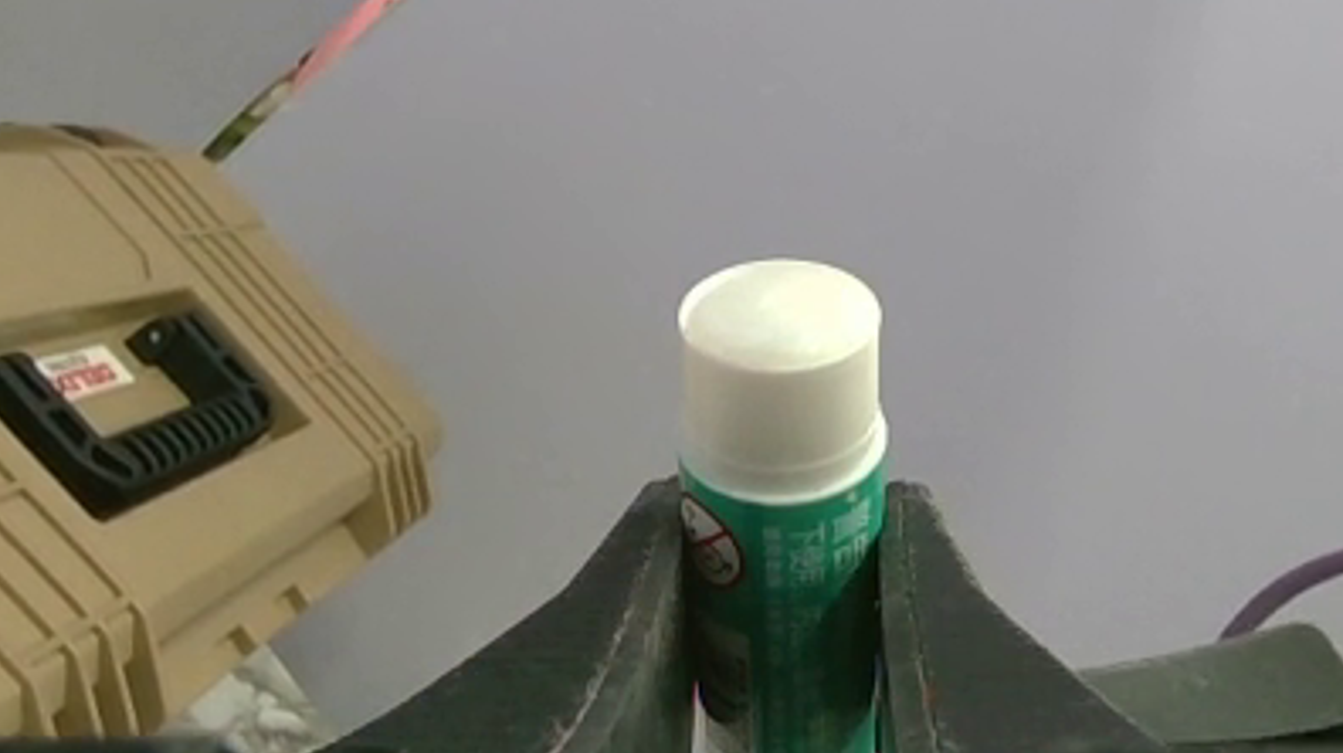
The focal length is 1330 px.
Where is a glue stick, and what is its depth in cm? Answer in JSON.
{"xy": [785, 429], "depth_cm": 11.6}
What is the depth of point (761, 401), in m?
0.115
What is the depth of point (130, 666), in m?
0.406
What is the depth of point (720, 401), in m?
0.117
